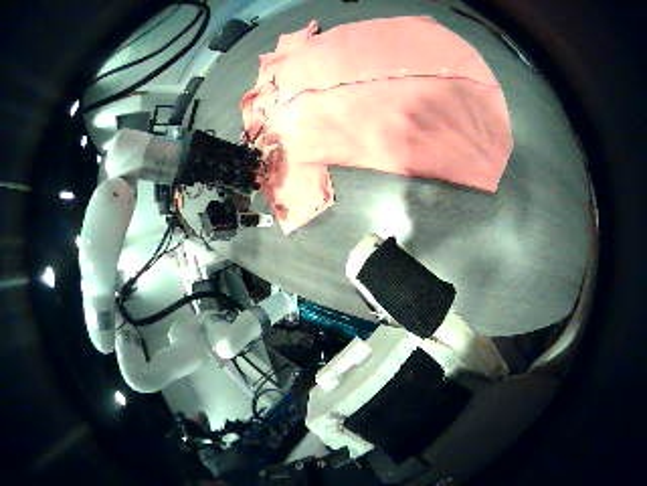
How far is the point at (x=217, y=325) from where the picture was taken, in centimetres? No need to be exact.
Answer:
Roughly 36 cm.
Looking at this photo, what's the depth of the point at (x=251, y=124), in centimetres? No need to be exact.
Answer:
Roughly 36 cm.
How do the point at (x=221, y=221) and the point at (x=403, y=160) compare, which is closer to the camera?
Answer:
The point at (x=403, y=160).
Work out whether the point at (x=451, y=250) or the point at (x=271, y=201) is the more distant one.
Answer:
The point at (x=271, y=201).
